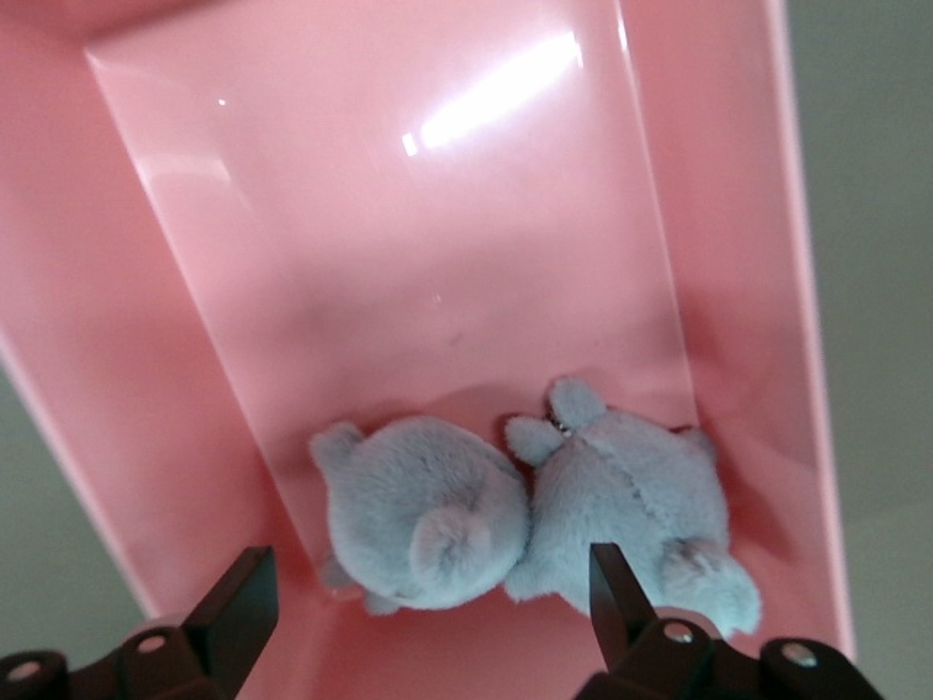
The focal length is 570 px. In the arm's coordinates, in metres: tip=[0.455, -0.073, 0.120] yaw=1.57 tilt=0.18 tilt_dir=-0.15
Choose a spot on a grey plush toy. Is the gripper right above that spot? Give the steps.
Grey plush toy: at (426, 499)
Where the gripper would land: (448, 425)
Error right in the image ~ -0.009 m
Error up in the image ~ -0.019 m
Image right, in the arm's axes = (cos(yaw), sin(yaw)) = (cos(1.57), sin(1.57)) = (0.001, 1.000)
Image up, in the arm's axes = (-sin(yaw), cos(yaw)) = (-1.000, 0.001)
Move = error right * image right + error up * image up = -0.009 * (0.001, 1.000) + (-0.019) * (-1.000, 0.001) = (0.019, -0.009) m
Target = tip + move = (0.455, -0.073) + (0.019, -0.009) = (0.474, -0.082) m
Distance to move = sqrt(0.019**2 + (-0.009)**2) = 0.021 m
Lined up (within 0.02 m)? 0.021 >= 0.02, so no
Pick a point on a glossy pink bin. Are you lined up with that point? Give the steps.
Glossy pink bin: at (289, 218)
Where the gripper would land: (448, 425)
Error right in the image ~ -0.072 m
Error up in the image ~ 0.091 m
Image right, in the arm's axes = (cos(yaw), sin(yaw)) = (cos(1.57), sin(1.57)) = (0.001, 1.000)
Image up, in the arm's axes = (-sin(yaw), cos(yaw)) = (-1.000, 0.001)
Move = error right * image right + error up * image up = -0.072 * (0.001, 1.000) + 0.091 * (-1.000, 0.001) = (-0.091, -0.072) m
Target = tip + move = (0.455, -0.073) + (-0.091, -0.072) = (0.364, -0.145) m
Distance to move = sqrt((-0.091)**2 + (-0.072)**2) = 0.116 m
Lined up (within 0.02 m)? 0.116 >= 0.02, so no
